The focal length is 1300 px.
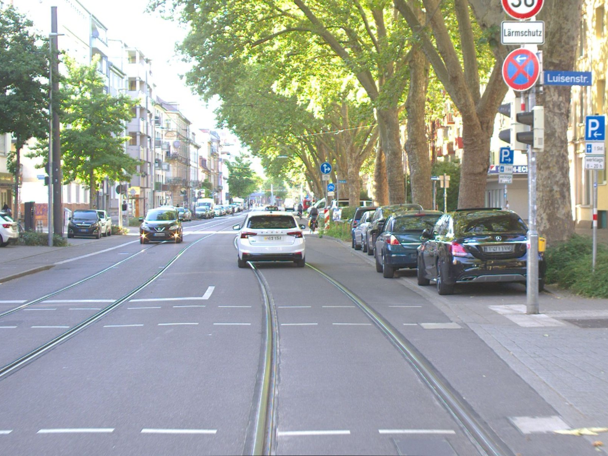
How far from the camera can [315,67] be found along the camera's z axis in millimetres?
65499

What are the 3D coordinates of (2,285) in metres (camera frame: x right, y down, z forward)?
(-6.02, 1.15, 26.00)

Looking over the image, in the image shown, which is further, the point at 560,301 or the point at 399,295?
the point at 399,295

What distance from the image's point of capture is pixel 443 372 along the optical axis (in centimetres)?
1203

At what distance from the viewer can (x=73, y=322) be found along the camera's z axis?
17.6 meters

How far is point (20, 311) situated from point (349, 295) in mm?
5811

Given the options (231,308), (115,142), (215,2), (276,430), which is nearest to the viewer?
(276,430)

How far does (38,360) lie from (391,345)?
4.01 m

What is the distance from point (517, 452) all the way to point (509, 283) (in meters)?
14.0

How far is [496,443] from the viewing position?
8.43 meters

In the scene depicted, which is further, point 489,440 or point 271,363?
point 271,363

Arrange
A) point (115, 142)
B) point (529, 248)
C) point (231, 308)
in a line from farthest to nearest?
point (115, 142)
point (529, 248)
point (231, 308)

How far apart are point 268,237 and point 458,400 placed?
21956mm

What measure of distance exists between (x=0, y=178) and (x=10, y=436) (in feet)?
210

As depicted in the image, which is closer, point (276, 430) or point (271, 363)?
point (276, 430)

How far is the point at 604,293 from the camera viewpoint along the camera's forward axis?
2099 cm

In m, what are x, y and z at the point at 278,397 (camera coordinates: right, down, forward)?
(-0.21, 1.40, 10.84)

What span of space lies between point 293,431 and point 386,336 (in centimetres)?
658

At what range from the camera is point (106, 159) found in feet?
248

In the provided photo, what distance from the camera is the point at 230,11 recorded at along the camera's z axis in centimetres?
7001

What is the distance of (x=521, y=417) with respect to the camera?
9.48m

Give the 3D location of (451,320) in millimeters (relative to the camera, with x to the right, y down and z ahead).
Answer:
(2011, 1247, 17725)

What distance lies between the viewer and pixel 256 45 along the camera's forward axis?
6110cm
